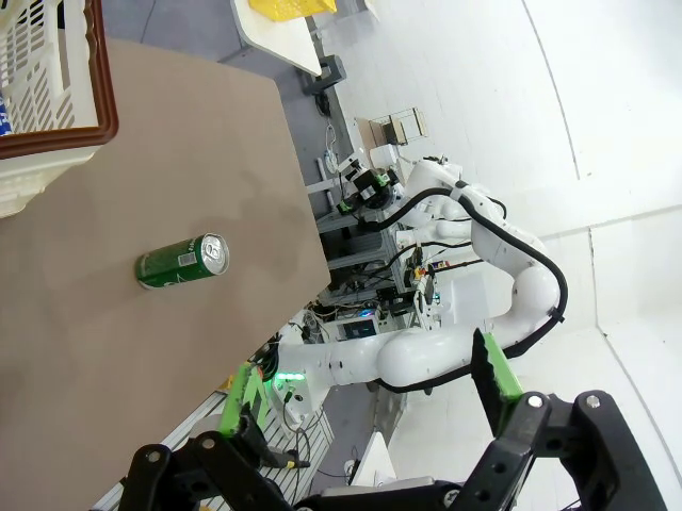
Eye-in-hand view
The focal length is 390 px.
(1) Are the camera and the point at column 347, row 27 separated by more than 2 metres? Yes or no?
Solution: yes
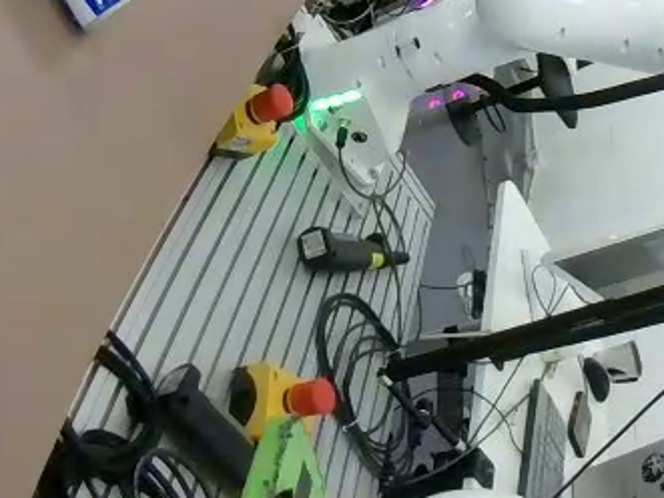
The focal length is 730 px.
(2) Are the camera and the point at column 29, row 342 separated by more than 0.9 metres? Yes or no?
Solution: no
